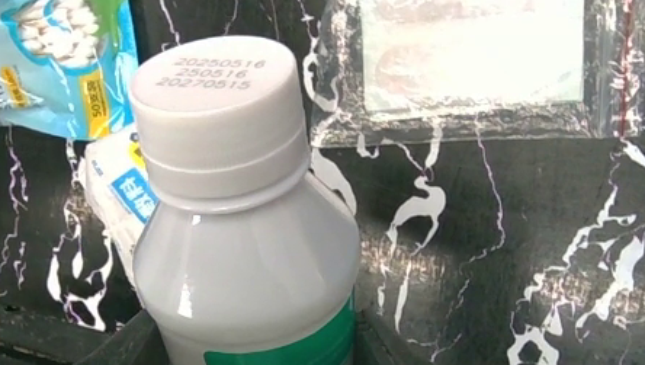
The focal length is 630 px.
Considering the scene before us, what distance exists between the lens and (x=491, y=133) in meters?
0.280

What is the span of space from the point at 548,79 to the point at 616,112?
3.0cm

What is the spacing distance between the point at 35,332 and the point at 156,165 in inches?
11.72

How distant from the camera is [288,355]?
0.378ft

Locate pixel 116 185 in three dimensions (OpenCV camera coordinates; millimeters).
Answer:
(-102, 1, 304)

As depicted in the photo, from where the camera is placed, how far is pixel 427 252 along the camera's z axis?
29.3 centimetres

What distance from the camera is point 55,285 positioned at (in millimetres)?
340

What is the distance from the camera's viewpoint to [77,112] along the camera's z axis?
12.16 inches

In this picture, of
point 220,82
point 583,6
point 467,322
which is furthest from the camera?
point 467,322

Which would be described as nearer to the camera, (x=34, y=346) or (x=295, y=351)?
(x=295, y=351)

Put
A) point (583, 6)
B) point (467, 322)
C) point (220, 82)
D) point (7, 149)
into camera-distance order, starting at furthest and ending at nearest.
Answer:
point (7, 149) → point (467, 322) → point (583, 6) → point (220, 82)

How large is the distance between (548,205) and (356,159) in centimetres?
8.6

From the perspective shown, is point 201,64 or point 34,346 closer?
point 201,64

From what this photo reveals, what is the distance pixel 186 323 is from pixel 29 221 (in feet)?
0.876

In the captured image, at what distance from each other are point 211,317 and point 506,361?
8.52 inches

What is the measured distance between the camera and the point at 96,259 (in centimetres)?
33.2

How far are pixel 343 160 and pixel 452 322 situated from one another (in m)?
0.090

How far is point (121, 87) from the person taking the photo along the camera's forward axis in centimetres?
30.7

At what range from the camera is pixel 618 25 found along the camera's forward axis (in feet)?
0.872

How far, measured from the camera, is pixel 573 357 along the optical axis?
283 millimetres

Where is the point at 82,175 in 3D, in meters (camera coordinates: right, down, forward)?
(-0.129, -0.004, 0.328)

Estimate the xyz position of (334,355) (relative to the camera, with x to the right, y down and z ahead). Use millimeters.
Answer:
(2, 34, 124)

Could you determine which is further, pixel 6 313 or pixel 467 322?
pixel 6 313
